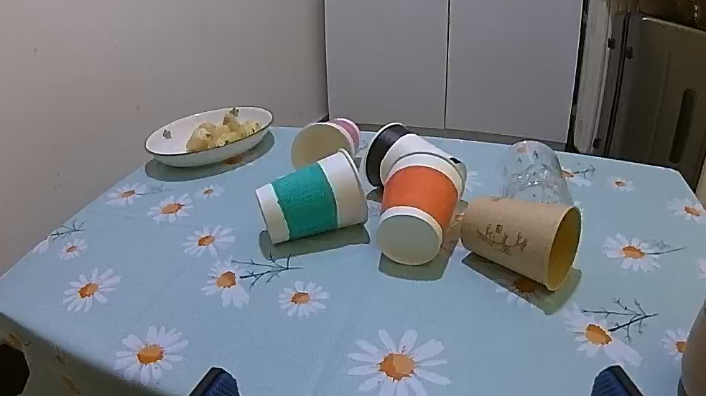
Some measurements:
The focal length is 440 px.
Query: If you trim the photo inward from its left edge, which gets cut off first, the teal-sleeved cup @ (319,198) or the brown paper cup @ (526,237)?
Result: the teal-sleeved cup
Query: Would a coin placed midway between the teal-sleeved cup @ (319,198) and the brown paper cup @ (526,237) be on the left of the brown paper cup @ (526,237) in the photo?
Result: yes
